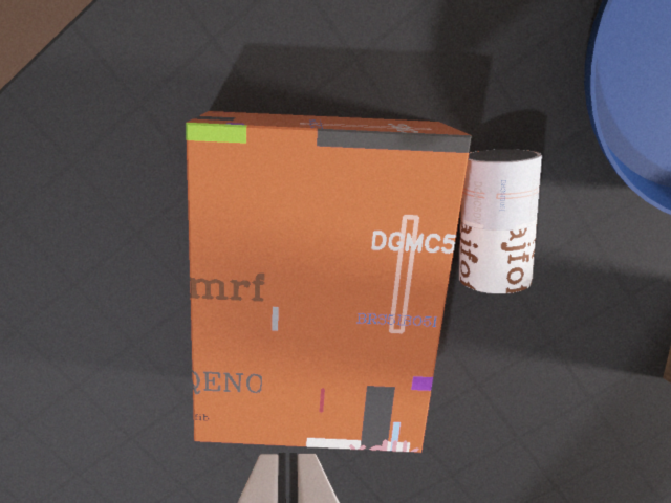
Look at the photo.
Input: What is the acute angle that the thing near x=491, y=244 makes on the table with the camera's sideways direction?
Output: about 87 deg
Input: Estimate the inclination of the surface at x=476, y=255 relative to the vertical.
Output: about 39 deg
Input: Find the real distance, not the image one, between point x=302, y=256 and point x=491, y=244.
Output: about 3.4in
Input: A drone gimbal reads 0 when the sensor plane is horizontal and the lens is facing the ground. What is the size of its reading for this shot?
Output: about 20 deg
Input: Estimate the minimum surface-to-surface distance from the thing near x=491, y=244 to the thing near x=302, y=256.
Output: about 0.4in
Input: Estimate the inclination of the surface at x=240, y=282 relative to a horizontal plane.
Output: about 0 deg
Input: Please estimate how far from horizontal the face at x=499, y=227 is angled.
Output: about 17 deg
